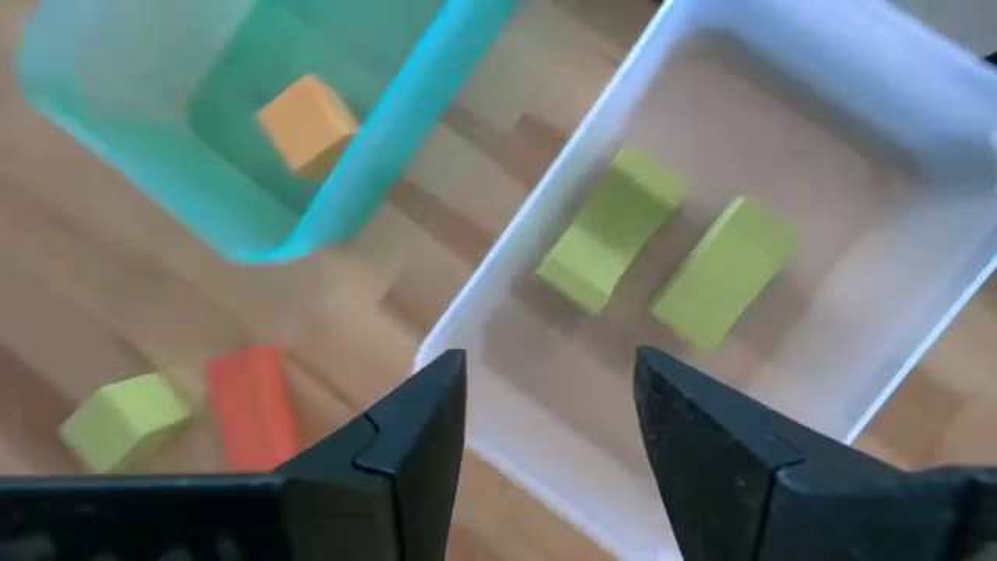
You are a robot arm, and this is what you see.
How far away is the orange block at pixel [246, 384] from the hand's fingertips? Use a full sentence.
Measured from the fingertips, the orange block at pixel [246, 384] is 182 mm away.
Please state the horizontal and vertical adjustment that aligns the gripper's axis with the orange cube at pixel [309, 125]. Use a full sentence.
The sideways and vertical offset from the gripper's axis to the orange cube at pixel [309, 125] is 93 mm to the left and 44 mm up.
Sideways and up-down adjustment to point the claw at the teal bin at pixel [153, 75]? Use a full sentence.
To point right at the teal bin, I need to shift 174 mm to the left and 64 mm up.
Does the light green block at pixel [133, 413] lie left or right of the jaws? Use a full sentence.
With respect to the fingers, the light green block at pixel [133, 413] is located on the left.
Teleop check — nudging the hand 70 mm forward, would it still be short of the orange cube at pixel [309, 125]? Reply YES or NO.
YES.
